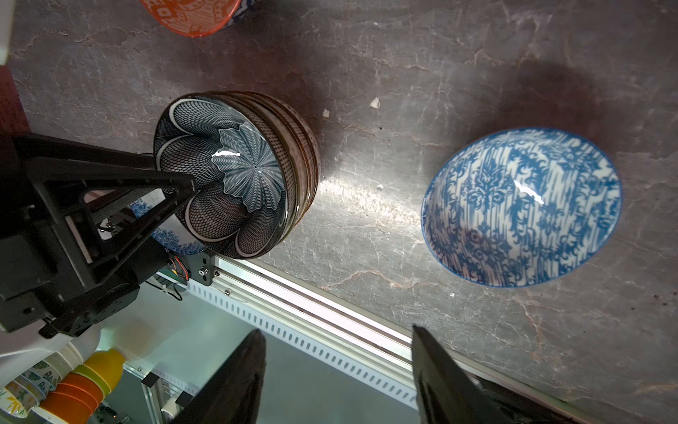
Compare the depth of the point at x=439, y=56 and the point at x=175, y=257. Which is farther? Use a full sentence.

Ranking the point at x=439, y=56 and the point at x=175, y=257 by depth, the farther comes out as the point at x=175, y=257.

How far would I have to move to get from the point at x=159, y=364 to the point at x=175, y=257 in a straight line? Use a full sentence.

Between the point at x=159, y=364 and the point at x=175, y=257, the distance is 42.4 cm.

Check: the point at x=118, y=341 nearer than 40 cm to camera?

No.

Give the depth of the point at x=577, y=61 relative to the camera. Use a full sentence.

The range from the camera to the point at x=577, y=61 is 16.8 cm.

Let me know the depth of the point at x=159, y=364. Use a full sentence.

The photo places the point at x=159, y=364 at a depth of 59.9 cm.

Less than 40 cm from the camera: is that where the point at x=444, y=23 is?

Yes.

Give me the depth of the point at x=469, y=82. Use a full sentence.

The point at x=469, y=82 is at a depth of 19.1 cm.

